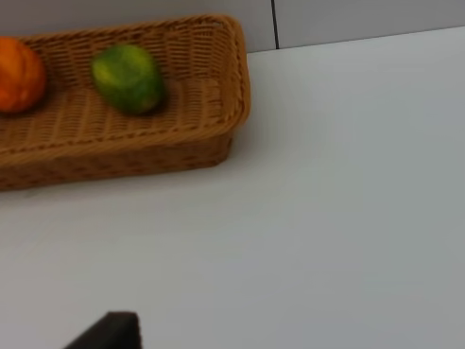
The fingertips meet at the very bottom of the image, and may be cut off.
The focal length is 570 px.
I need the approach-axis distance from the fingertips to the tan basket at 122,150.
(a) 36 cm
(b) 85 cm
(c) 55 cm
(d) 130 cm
a

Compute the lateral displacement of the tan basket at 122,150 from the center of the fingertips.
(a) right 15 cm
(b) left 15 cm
b

